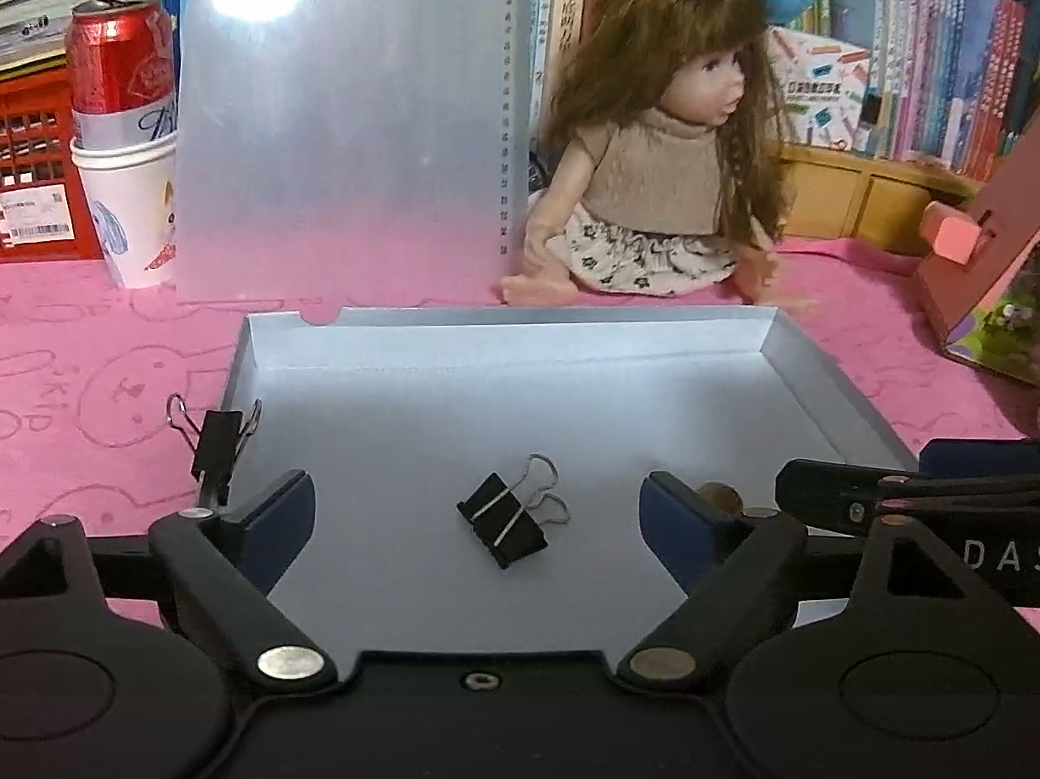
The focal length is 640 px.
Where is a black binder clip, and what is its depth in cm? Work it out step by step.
Location: (511, 514)
Endpoints: (495, 472), (547, 544)
Size in the image = √((547 - 495)² + (544 - 472)²) = 89 px
True size ≈ 3.4 cm
Depth = focal length × true size / size in the image = 640 × 3.4 / 89 = 24.4 cm
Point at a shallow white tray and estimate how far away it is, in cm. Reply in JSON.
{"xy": [503, 344], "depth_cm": 32.0}
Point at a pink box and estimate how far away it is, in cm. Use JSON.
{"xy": [1012, 234], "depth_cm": 33.7}
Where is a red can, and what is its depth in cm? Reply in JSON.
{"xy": [120, 64], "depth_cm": 28.2}
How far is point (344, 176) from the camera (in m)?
0.371
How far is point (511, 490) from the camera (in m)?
0.256
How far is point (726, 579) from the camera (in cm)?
7.6
